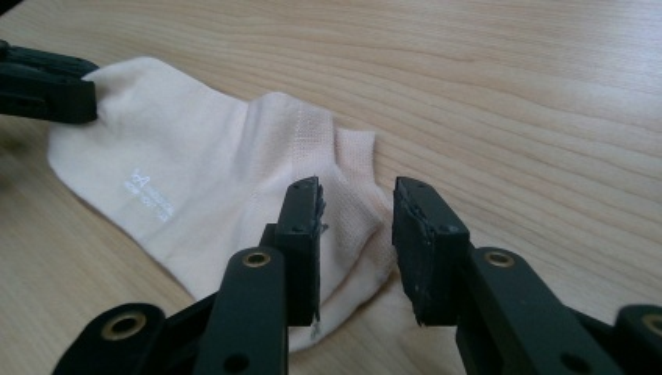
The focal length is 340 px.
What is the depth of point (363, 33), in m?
0.197
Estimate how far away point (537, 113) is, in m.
0.141
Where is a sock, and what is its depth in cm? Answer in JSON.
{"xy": [203, 180], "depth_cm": 15.1}
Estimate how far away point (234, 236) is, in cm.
12.4
